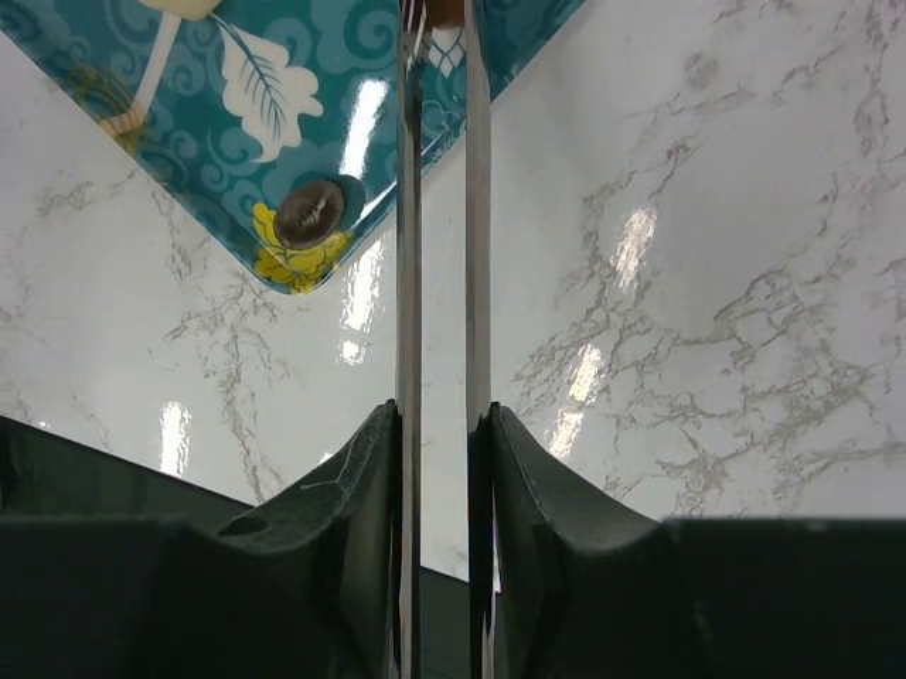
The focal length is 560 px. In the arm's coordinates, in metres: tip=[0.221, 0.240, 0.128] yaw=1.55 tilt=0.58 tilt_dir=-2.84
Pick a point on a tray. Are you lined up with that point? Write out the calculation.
Tray: at (244, 105)
Going straight down, the gripper lands at: (497, 307)
Error right in the picture ≈ -0.115 m
Error up in the picture ≈ 0.090 m
Picture right, in the arm's axes = (cos(yaw), sin(yaw)) = (cos(1.55), sin(1.55)) = (0.021, 1.000)
Picture up, in the arm's axes = (-sin(yaw), cos(yaw)) = (-1.000, 0.021)
Move = error right × picture right + error up × picture up = -0.115 × (0.021, 1.000) + 0.090 × (-1.000, 0.021) = (-0.092, -0.113) m
New position = tip + move = (0.221, 0.240) + (-0.092, -0.113) = (0.129, 0.127) m
Length of the move = √((-0.092)² + (-0.113)²) = 0.146 m
Lined up (within 0.02 m)? 0.146 ≥ 0.02, so no
